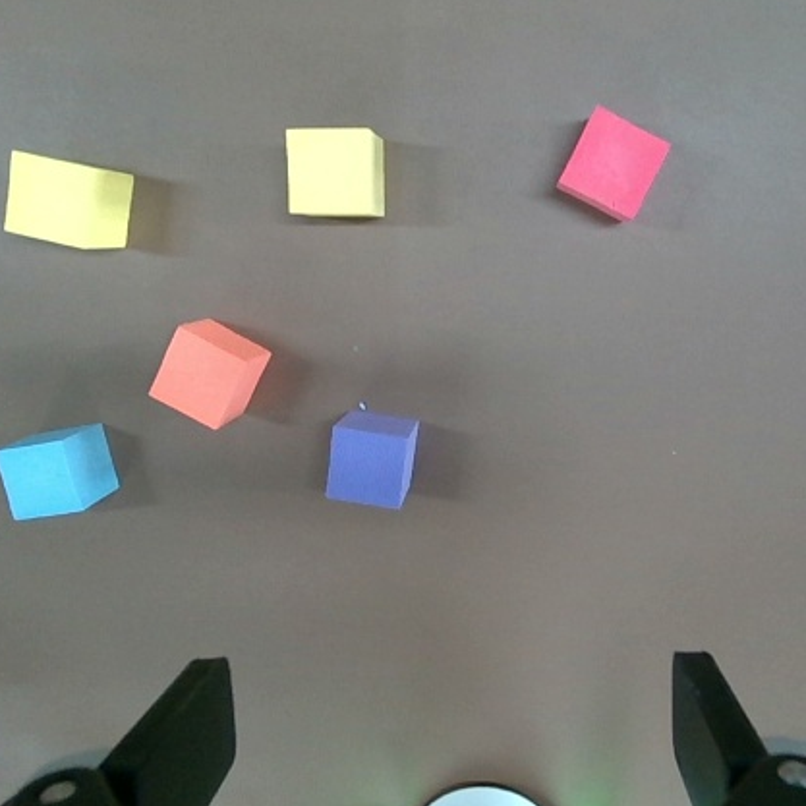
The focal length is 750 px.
The fingertips would draw level with the purple block after a forward move of 0.421 meters.
The lateral offset of the purple block from the gripper fingertips is 0.089 meters left.
